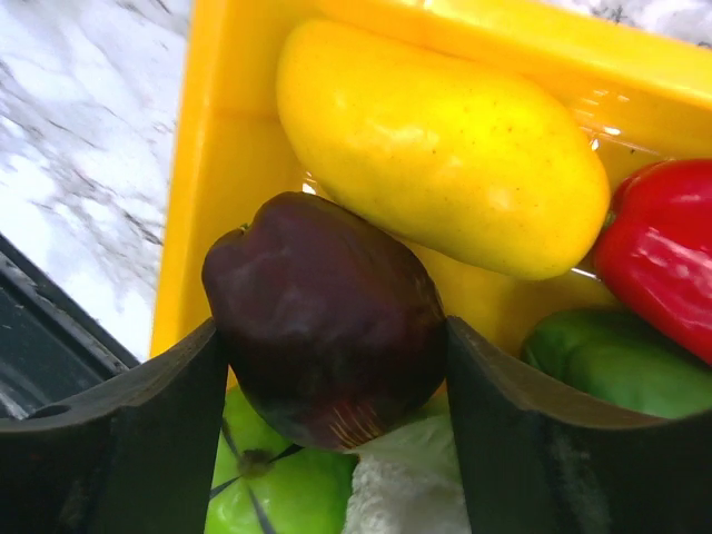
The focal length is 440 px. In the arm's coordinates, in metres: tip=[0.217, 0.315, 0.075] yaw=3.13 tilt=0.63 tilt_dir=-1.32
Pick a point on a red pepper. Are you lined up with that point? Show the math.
Red pepper: at (653, 245)
Where the gripper would land if lowered vertically: (341, 327)
Gap right in the picture ≈ 0.097 m
Gap up in the picture ≈ 0.030 m
Picture right, in the arm's axes = (cos(yaw), sin(yaw)) = (cos(3.13), sin(3.13)) = (-1.000, 0.012)
Picture up, in the arm's axes = (-sin(yaw), cos(yaw)) = (-0.012, -1.000)
Move = gap right * picture right + gap up * picture up = 0.097 * (-1.000, 0.012) + 0.030 * (-0.012, -1.000) = (-0.097, -0.029) m
Goal = tip + move = (0.217, 0.315) + (-0.097, -0.029) = (0.120, 0.286) m
Distance to move = sqrt((-0.097)^2 + (-0.029)^2) = 0.101 m
Lined up (within 0.02 m)? 0.101 >= 0.02, so no
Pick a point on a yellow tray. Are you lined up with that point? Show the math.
Yellow tray: at (636, 88)
Where the gripper would land if lowered vertically: (341, 327)
Gap right in the picture ≈ 0.081 m
Gap up in the picture ≈ 0.073 m
Picture right, in the arm's axes = (cos(yaw), sin(yaw)) = (cos(3.13), sin(3.13)) = (-1.000, 0.012)
Picture up, in the arm's axes = (-sin(yaw), cos(yaw)) = (-0.012, -1.000)
Move = gap right * picture right + gap up * picture up = 0.081 * (-1.000, 0.012) + 0.073 * (-0.012, -1.000) = (-0.082, -0.072) m
Goal = tip + move = (0.217, 0.315) + (-0.082, -0.072) = (0.135, 0.243) m
Distance to move = sqrt((-0.082)^2 + (-0.072)^2) = 0.109 m
Lined up (within 0.02 m)? 0.109 >= 0.02, so no
